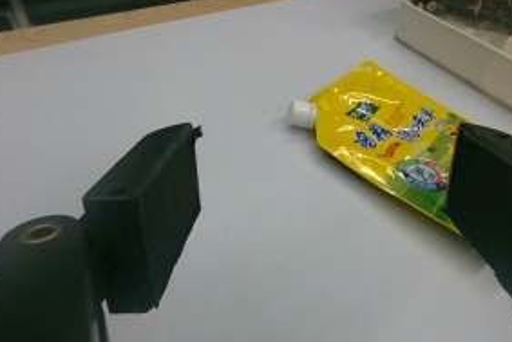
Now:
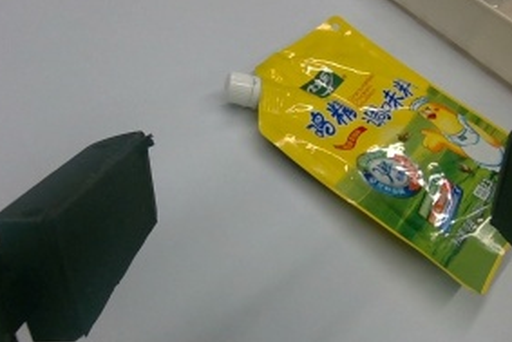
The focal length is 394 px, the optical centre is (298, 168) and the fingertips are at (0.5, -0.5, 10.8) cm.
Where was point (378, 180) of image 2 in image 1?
[414, 179]
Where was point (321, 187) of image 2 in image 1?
[369, 185]
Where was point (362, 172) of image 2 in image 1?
[401, 173]
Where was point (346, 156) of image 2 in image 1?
[387, 162]
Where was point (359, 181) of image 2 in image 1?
[399, 179]
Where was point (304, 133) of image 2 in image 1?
[353, 145]
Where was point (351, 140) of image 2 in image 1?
[390, 151]
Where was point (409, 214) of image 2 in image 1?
[441, 203]
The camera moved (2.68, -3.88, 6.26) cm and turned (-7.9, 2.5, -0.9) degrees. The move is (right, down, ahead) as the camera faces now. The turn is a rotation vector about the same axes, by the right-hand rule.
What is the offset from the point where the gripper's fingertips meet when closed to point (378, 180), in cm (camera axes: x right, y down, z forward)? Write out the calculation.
In image 1: (414, 179)
Lens distortion: small
With the camera's turn undone = (414, 179) rotated by (7.9, -2.5, 0.9) degrees = (396, 126)
Shift in y = 126 − 180 = -54 px
Pixels from centre = 126 − 168 = -42 px
Depth = (focal length × move down − pixels from centre × move ahead) ÷ shift = (394 × (-3.88) − (-42) × 6.26) ÷ (-54) = (-1528.72 − (-262.92)) ÷ (-54) = -1265.8 ÷ (-54) = 23.4 cm
Right of the camera = (x − centre x) × depth ÷ focal length = (378 − 298) × 23.4 ÷ 394 = 4.8 cm
Down from the camera = (y − centre y) × depth ÷ focal length = (180 − 168) × 23.4 ÷ 394 = 0.7 cm
From the fingertips = (right, down, depth) − fingertips = (4.8, 0.7, 23.4) − (0.5, -0.5, 10.8) = (4.3, 1.2, 12.6) cm
Would the fingertips close on that exact spot? no
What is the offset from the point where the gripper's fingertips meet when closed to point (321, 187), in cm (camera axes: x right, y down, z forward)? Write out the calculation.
In image 1: (369, 185)
Lens distortion: small
With the camera's turn undone = (369, 185) rotated by (7.9, -2.5, 0.9) degrees = (352, 132)
Shift in y = 132 − 187 = -55 px
Pixels from centre = 132 − 168 = -36 px
Depth = (focal length × move down − pixels from centre × move ahead) ÷ shift = (394 × (-3.88) − (-36) × 6.26) ÷ (-55) = (-1528.72 − (-225.36)) ÷ (-55) = -1303.36 ÷ (-55) = 23.7 cm
Right of the camera = (x − centre x) × depth ÷ focal length = (321 − 298) × 23.7 ÷ 394 = 1.4 cm
Down from the camera = (y − centre y) × depth ÷ focal length = (187 − 168) × 23.7 ÷ 394 = 1.1 cm
From the fingertips = (right, down, depth) − fingertips = (1.4, 1.1, 23.7) − (0.5, -0.5, 10.8) = (0.9, 1.6, 12.9) cm
Would the fingertips close on that exact spot? no
